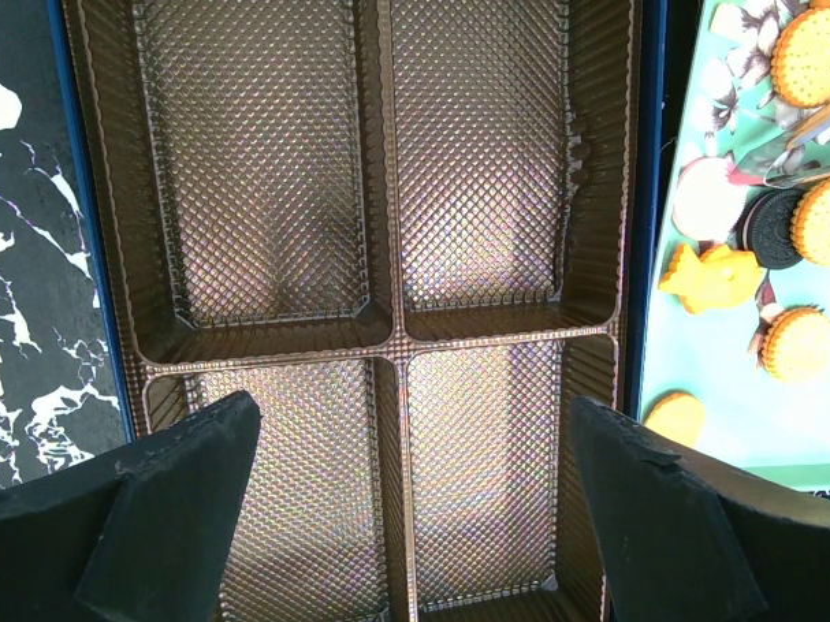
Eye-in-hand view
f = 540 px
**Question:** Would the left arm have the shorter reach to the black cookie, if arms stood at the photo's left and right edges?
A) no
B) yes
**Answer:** A) no

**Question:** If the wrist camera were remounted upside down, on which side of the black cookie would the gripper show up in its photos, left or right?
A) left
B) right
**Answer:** B) right

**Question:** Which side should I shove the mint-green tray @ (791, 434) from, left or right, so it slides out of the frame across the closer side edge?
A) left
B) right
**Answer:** A) left

